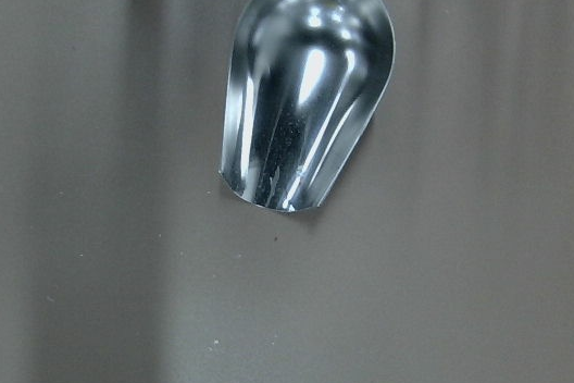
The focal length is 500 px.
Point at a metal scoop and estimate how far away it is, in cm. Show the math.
Location: (312, 54)
Edges: (230, 63), (384, 89)
Apparent span = √((384 − 230)² + (89 − 63)²) = 156 px
Real span ≈ 9.6 cm
Depth = focal length × real span / apparent span = 500 × 9.6 / 156 = 30.8 cm
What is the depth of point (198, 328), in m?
0.339
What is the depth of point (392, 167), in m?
0.342
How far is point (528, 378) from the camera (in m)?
0.345
